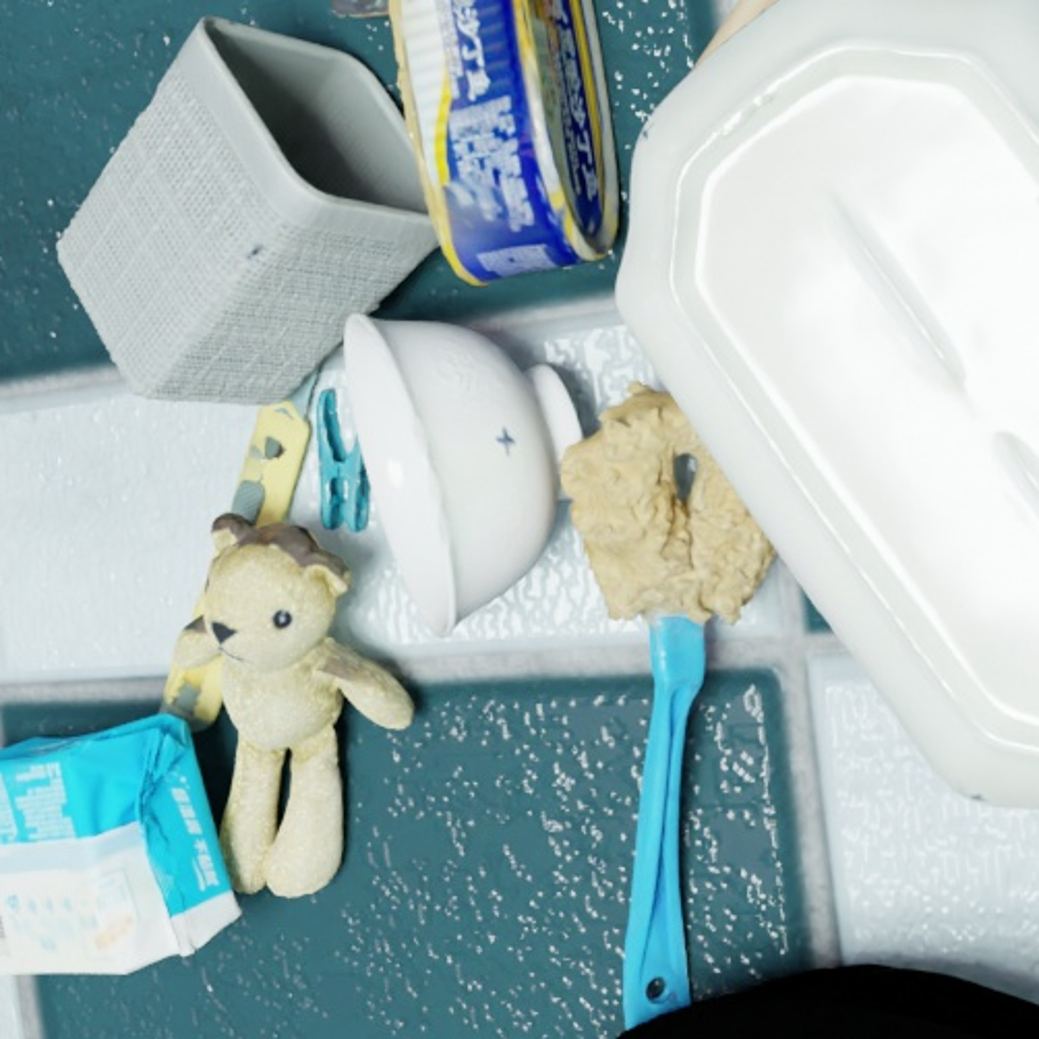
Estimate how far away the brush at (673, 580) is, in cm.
66.3
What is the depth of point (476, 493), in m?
0.64
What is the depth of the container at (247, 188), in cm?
69.2
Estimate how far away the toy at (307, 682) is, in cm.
72.8
